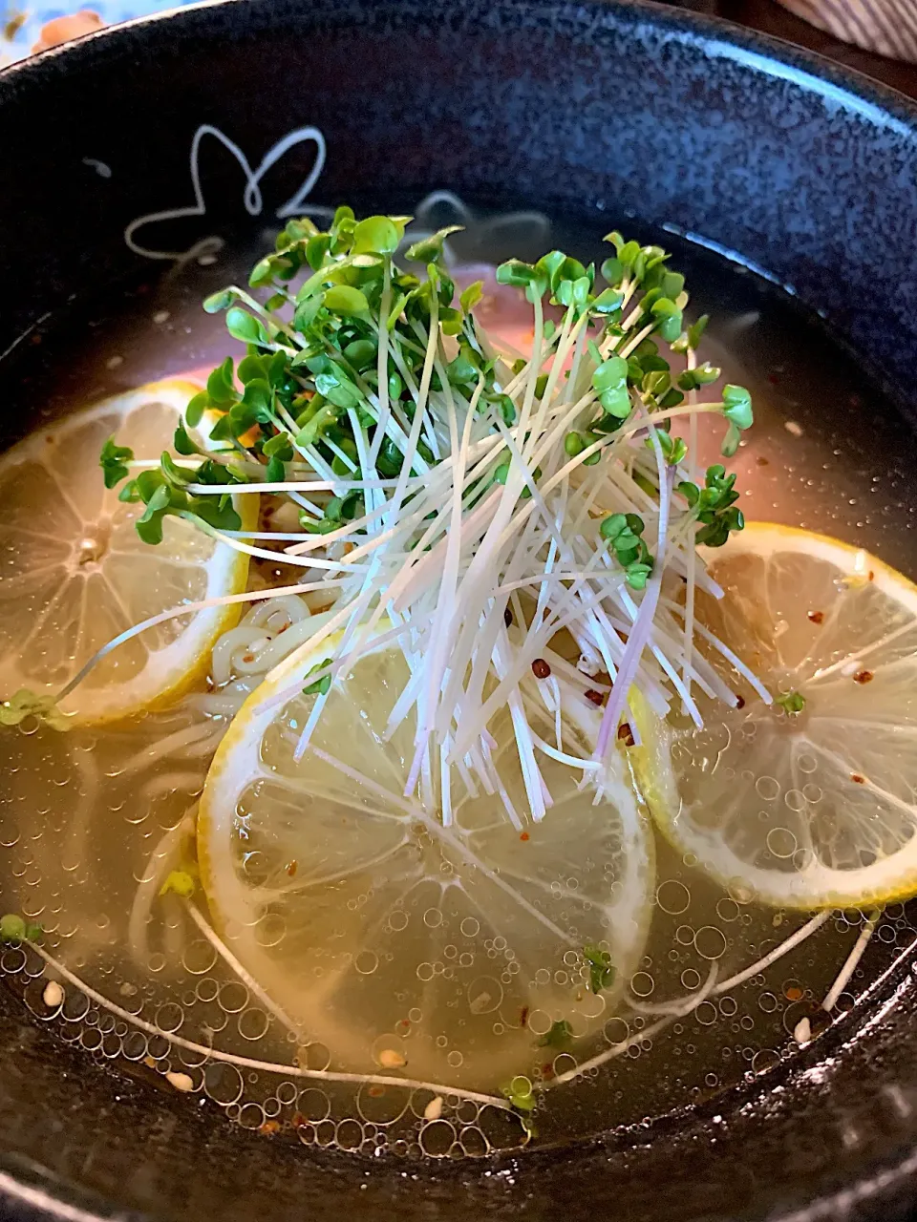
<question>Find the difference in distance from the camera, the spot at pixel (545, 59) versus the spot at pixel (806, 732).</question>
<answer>Behind the spot at pixel (806, 732), at a greater camera distance, sits the spot at pixel (545, 59), by 1.9 inches.</answer>
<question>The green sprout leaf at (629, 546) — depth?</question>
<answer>The z-distance from the camera to the green sprout leaf at (629, 546) is 7.5 inches.</answer>
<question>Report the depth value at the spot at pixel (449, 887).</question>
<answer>Along the camera's viewing axis, the spot at pixel (449, 887) is 7.5 inches out.</answer>
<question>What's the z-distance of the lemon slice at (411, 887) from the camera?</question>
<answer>Along the camera's viewing axis, the lemon slice at (411, 887) is 7.5 inches out.</answer>
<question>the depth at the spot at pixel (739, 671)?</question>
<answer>The distance between the lens and the spot at pixel (739, 671) is 7.9 inches.</answer>
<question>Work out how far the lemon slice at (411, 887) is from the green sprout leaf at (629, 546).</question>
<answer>The lemon slice at (411, 887) and the green sprout leaf at (629, 546) are 2.0 inches apart.</answer>
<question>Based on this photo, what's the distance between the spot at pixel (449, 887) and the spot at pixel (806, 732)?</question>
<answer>The real-world distance between the spot at pixel (449, 887) and the spot at pixel (806, 732) is approximately 2.0 inches.</answer>
